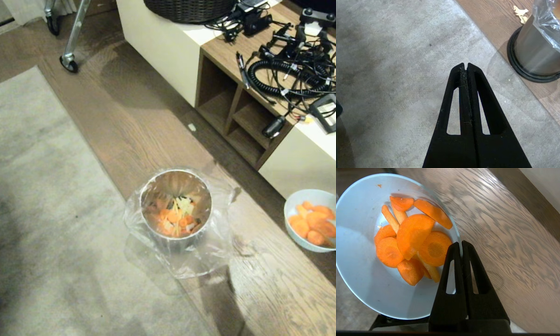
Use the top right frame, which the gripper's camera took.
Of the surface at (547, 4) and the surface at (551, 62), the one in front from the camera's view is the surface at (547, 4).
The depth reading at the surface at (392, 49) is 31 inches.
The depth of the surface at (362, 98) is 29 inches.
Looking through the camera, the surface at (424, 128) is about 27 inches away.
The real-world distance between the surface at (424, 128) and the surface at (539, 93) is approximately 16 inches.
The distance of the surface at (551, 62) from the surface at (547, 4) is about 9 inches.
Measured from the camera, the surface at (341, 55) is 30 inches away.
